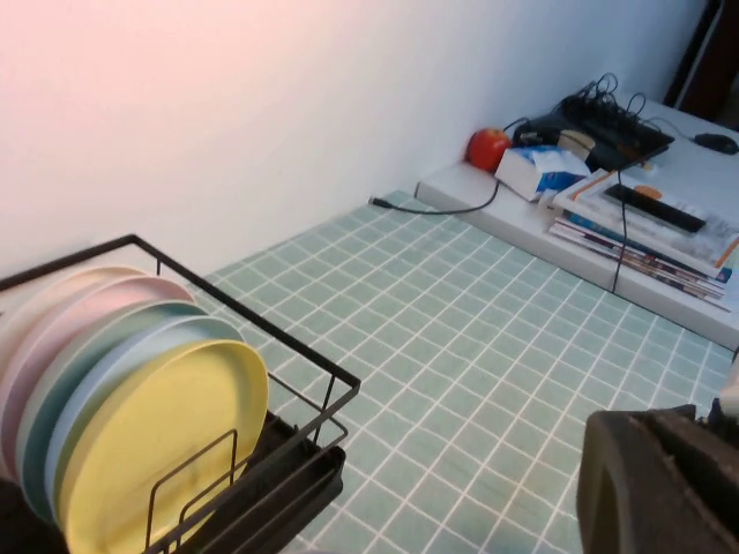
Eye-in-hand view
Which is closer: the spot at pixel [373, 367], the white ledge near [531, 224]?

The spot at pixel [373, 367].

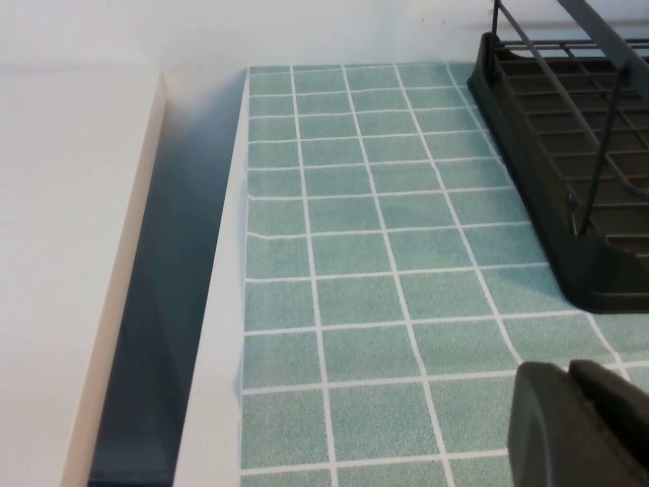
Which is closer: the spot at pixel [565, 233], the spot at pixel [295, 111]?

The spot at pixel [565, 233].

